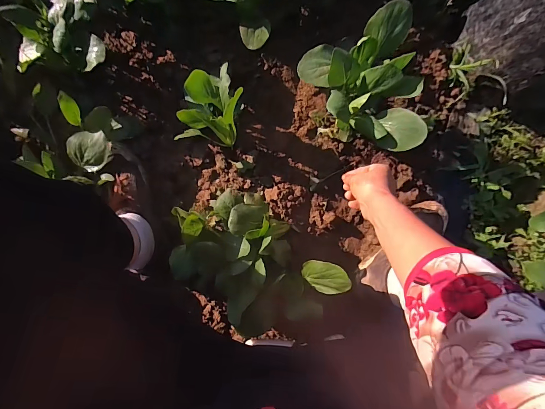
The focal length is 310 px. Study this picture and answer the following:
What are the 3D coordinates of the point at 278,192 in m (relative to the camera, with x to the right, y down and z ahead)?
(0.007, -0.022, 0.576)

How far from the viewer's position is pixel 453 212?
2.198 feet

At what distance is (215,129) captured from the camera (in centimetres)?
53.3

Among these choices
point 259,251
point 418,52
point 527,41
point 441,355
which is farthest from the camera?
point 418,52

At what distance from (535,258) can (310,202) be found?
455mm

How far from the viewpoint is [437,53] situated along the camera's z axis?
0.653 meters

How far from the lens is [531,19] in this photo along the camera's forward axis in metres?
0.504

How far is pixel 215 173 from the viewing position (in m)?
0.563

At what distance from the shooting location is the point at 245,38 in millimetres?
508

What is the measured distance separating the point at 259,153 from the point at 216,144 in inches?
3.28

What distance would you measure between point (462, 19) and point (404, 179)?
0.334 m

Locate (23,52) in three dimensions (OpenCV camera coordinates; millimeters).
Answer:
(-386, -235, 435)

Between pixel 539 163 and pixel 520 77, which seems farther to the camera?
pixel 539 163

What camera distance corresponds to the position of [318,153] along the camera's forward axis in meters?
0.600

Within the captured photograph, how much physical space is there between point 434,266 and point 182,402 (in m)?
0.517

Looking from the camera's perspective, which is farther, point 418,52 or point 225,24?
point 418,52

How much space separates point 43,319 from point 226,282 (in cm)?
29.3

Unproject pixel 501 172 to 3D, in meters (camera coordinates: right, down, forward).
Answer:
(0.449, -0.064, 0.661)

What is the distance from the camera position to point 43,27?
48.0 centimetres

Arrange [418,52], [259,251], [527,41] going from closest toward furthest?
[259,251]
[527,41]
[418,52]

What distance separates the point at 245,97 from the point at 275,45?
114 mm

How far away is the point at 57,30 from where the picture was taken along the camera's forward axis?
42.8 cm

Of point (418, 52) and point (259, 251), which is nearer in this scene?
point (259, 251)
